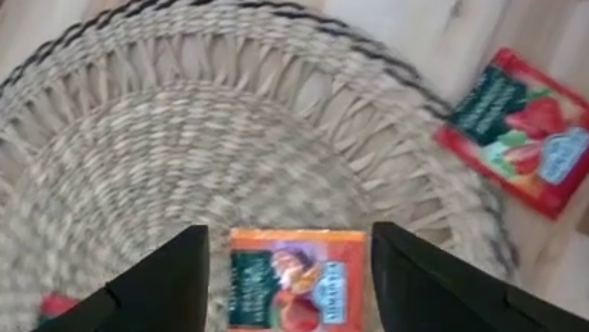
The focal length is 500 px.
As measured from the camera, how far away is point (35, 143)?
312mm

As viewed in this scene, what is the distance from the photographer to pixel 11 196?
308 mm

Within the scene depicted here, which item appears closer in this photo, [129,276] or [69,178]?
[129,276]

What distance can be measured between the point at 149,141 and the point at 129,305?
0.246 m

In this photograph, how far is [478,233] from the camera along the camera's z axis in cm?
27.1

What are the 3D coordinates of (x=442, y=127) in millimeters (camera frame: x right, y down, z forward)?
(80, -21, 279)

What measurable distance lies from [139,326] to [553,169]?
10.20 inches

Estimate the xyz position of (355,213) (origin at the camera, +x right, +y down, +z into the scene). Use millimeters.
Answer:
(33, 26, 281)

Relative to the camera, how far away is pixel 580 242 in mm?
269

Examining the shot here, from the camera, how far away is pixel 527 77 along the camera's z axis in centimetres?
27.9

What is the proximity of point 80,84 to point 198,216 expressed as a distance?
0.119 metres

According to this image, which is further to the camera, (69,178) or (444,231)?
(69,178)

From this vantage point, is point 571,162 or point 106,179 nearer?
point 571,162

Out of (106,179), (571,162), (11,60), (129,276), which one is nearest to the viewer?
(129,276)

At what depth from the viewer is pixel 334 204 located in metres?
0.283

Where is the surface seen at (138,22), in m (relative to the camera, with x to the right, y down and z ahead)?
(-0.103, -0.094, 0.315)

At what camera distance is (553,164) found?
0.270m

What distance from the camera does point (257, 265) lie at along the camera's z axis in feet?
0.911

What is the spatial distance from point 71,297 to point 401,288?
262mm

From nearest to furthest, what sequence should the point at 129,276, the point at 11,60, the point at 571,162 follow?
the point at 129,276, the point at 571,162, the point at 11,60

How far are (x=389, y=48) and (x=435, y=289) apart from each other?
237mm

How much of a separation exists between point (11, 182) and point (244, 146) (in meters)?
0.158

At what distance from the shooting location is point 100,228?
0.975 ft
